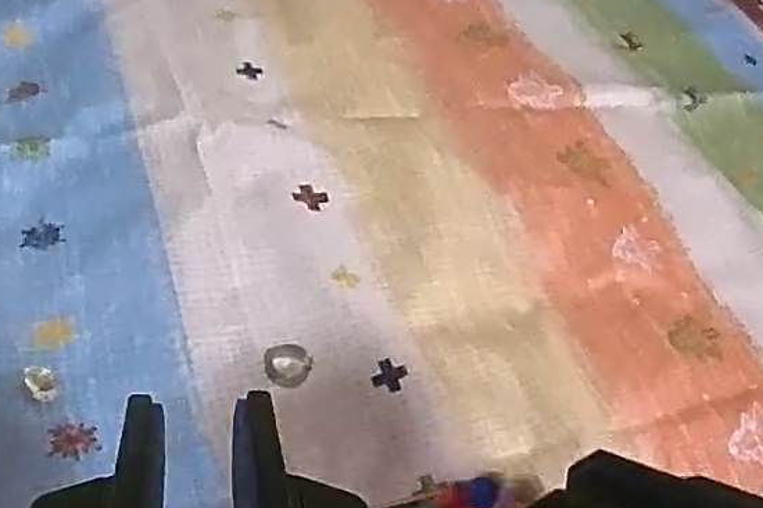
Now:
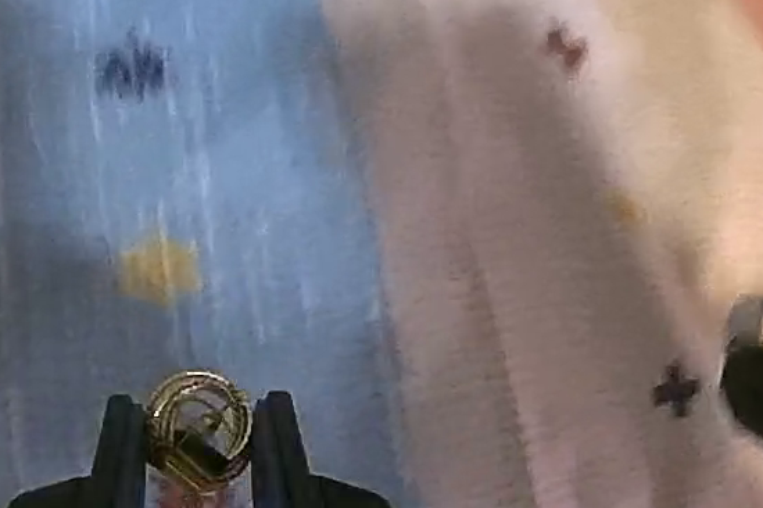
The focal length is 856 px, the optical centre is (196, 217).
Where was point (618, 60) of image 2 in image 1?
[349, 196]
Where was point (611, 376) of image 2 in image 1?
[339, 374]
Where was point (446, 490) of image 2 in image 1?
[225, 435]
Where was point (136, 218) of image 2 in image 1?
[40, 306]
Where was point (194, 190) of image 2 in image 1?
[73, 291]
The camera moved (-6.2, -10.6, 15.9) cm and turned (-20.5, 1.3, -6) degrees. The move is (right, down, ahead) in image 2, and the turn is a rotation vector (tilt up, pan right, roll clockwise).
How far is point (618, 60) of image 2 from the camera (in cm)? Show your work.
In image 1: (349, 196)
Lens distortion: too large to triangulate
Depth ≈ 26.1 cm
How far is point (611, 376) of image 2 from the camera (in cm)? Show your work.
In image 1: (339, 374)
Lens distortion: too large to triangulate
Depth ≈ 21.8 cm
